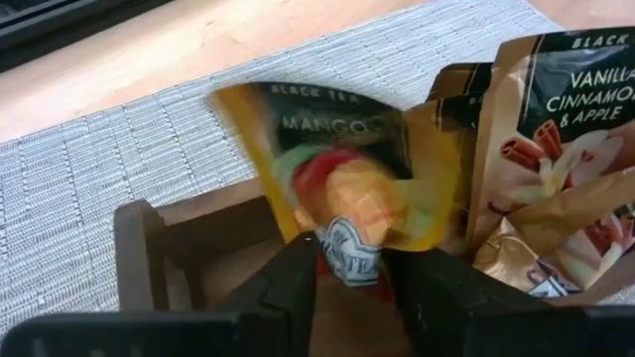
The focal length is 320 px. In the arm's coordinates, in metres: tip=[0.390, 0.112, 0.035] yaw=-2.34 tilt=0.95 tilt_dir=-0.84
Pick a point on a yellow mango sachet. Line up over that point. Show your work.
Yellow mango sachet: pixel (341, 178)
Going straight down, the gripper lands at: (349, 237)
Offset right in the picture ≈ -0.006 m
Offset up in the picture ≈ 0.007 m
Picture right, in the arm's axes = (cos(yaw), sin(yaw)) = (cos(-2.34), sin(-2.34)) = (-0.696, -0.718)
Picture up, in the arm's axes = (-sin(yaw), cos(yaw)) = (0.718, -0.696)
Move = offset right × picture right + offset up × picture up = -0.006 × (-0.696, -0.718) + 0.007 × (0.718, -0.696) = (0.009, -0.001) m
Target = tip + move = (0.390, 0.112) + (0.009, -0.001) = (0.399, 0.111) m
Length of the move = √(0.009² + (-0.001)²) = 0.009 m
Lined up to begin with (within 0.02 m)? 0.009 < 0.02, so yes
